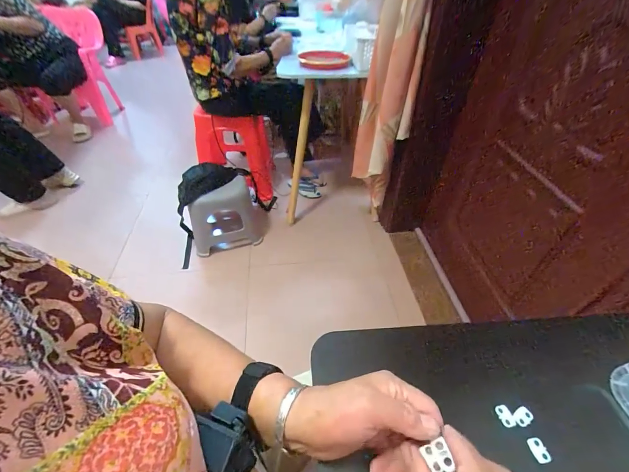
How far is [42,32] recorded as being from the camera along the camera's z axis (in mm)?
1869

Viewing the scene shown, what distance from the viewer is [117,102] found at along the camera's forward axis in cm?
234.8

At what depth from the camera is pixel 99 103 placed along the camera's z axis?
2219mm

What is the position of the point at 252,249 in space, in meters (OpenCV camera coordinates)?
(-0.306, 0.068, 1.496)

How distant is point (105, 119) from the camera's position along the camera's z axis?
2329mm

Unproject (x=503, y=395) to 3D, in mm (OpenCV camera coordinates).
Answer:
(194, 163, 309)

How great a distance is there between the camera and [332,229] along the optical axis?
1659mm

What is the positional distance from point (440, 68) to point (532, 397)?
3.224 ft

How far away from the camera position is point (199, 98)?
135.2 centimetres

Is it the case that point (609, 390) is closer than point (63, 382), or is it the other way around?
point (63, 382)

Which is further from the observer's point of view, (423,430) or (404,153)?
(404,153)

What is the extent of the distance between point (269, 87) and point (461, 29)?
40.15 inches

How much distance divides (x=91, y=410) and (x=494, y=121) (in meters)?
1.331

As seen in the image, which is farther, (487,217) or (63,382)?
(487,217)

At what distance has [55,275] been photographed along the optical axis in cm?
20.7

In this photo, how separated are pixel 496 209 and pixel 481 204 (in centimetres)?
6.3

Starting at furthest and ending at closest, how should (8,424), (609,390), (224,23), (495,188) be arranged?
1. (495,188)
2. (224,23)
3. (609,390)
4. (8,424)

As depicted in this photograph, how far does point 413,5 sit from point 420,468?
3.526 ft

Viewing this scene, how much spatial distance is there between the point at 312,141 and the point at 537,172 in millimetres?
1317

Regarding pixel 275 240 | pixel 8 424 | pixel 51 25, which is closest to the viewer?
pixel 8 424

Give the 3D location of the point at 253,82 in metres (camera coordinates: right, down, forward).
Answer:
(-0.317, -0.788, 1.558)

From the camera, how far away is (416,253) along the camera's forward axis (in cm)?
156.3

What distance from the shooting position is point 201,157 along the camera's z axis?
1.621 meters
